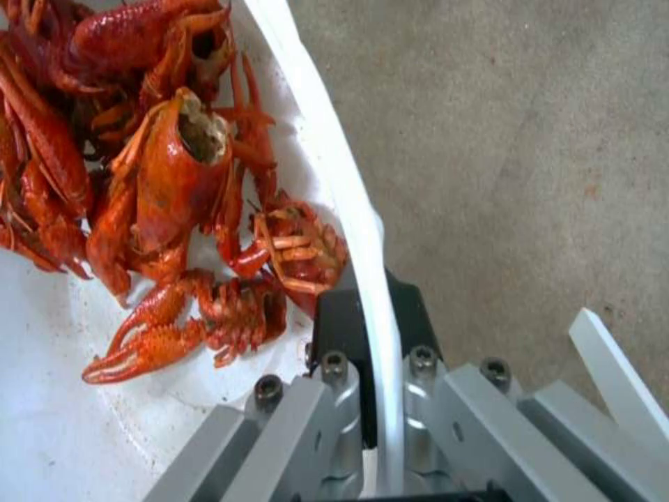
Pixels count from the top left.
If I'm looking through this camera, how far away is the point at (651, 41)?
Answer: 56.0 cm
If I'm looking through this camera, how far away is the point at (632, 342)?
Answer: 66.3 cm
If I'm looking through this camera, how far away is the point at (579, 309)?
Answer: 66.3 cm
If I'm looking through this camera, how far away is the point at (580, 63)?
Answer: 58.5 cm
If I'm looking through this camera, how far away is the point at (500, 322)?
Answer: 70.2 cm
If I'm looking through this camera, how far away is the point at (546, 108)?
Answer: 60.9 cm
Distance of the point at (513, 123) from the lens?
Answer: 62.5 cm
